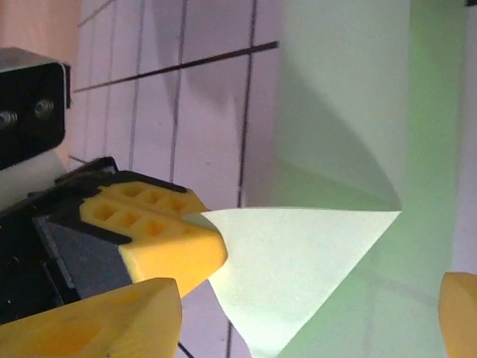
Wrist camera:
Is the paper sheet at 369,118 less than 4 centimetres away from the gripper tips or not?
No.
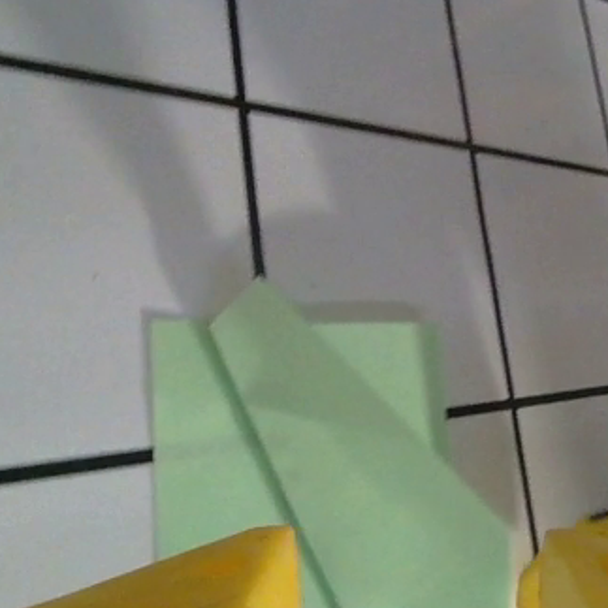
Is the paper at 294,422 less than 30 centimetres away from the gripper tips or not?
Yes.
